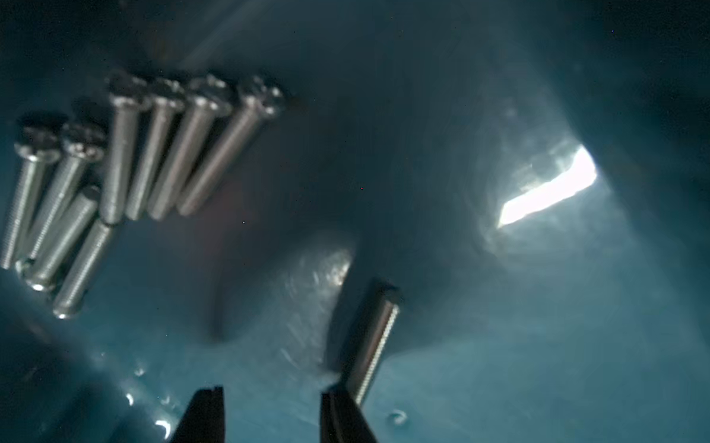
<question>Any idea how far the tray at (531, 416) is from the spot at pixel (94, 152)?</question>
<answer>About 122 mm, straight-line.</answer>
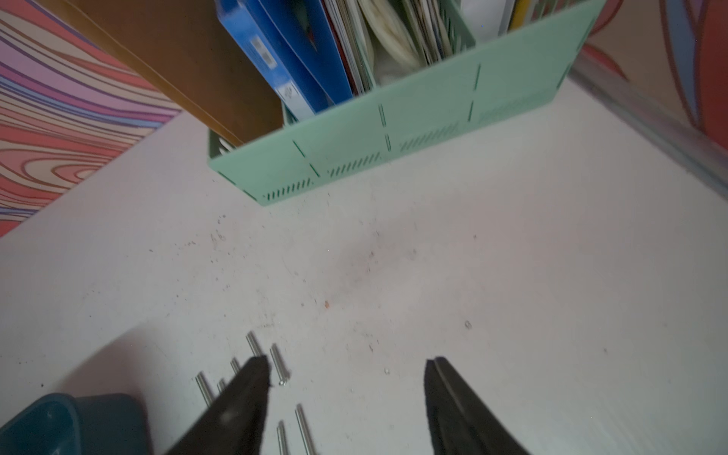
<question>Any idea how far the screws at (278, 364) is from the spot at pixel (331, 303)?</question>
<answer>About 73 mm, straight-line.</answer>
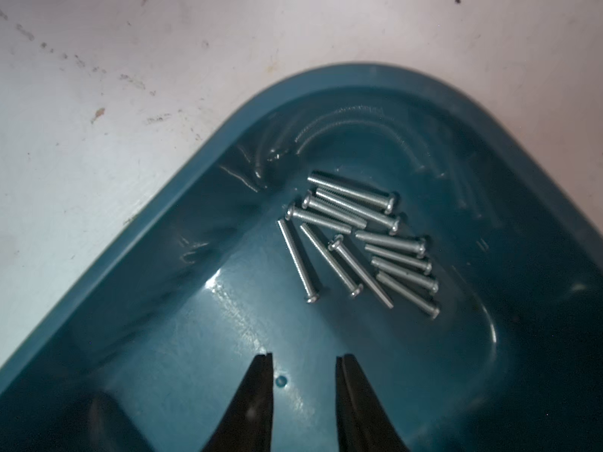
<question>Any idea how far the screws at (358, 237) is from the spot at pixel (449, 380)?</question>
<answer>About 84 mm, straight-line.</answer>
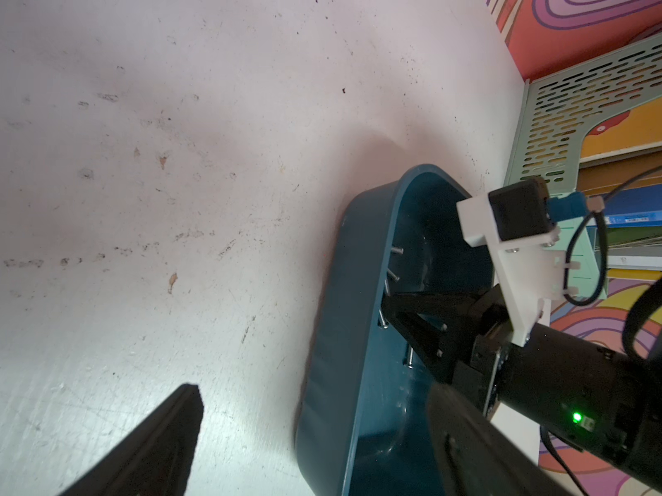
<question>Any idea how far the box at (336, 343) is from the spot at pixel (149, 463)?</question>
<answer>About 140 mm, straight-line.</answer>
